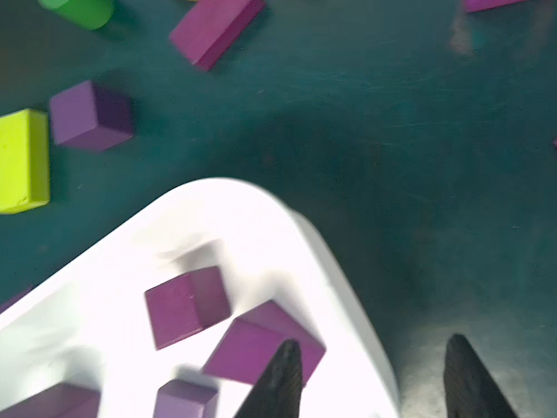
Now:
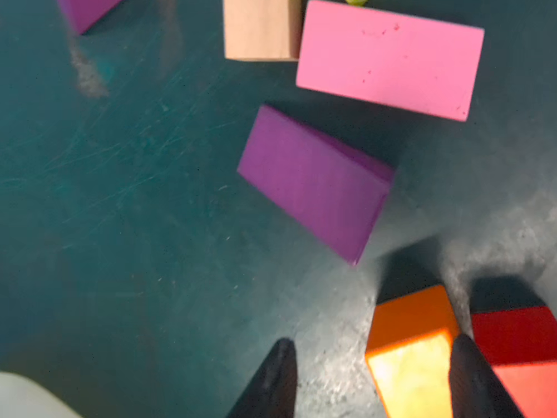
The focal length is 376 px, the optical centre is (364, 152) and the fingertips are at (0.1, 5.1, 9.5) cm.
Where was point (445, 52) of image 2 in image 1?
out of view
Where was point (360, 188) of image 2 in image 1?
out of view
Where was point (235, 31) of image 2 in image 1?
out of view
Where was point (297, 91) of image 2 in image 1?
out of view
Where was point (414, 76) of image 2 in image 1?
out of view
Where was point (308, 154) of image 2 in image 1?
out of view
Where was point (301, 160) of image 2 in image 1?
out of view
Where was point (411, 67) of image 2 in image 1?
out of view
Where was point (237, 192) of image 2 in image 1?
[544, 158]
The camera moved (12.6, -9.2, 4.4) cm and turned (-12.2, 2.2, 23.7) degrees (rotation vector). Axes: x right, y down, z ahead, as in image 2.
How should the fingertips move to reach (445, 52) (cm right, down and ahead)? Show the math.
In image 1: out of view, so can't triangulate
Depth ≈ 12.2 cm
Right of the camera ≈ 2.6 cm
Down from the camera ≈ -3.0 cm
From the fingertips = (right, down, depth) - fingertips = (2.6, -3.0, 12.2) - (0.1, 5.1, 9.5) = (2.5, -8.1, 2.7) cm
Would the fingertips close on that exact spot? no
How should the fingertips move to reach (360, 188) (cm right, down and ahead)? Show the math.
In image 1: out of view, so can't triangulate
Depth ≈ 12.2 cm
Right of the camera = (x - centre x) × depth / focal length = (360 - 364) × 12.2 / 376 = -0.1 cm
Down from the camera = (y - centre y) × depth / focal length = (188 - 152) × 12.2 / 376 = 1.2 cm
From the fingertips = (right, down, depth) - fingertips = (-0.1, 1.2, 12.2) - (0.1, 5.1, 9.5) = (-0.2, -3.9, 2.7) cm
Would the fingertips close on that exact spot? no
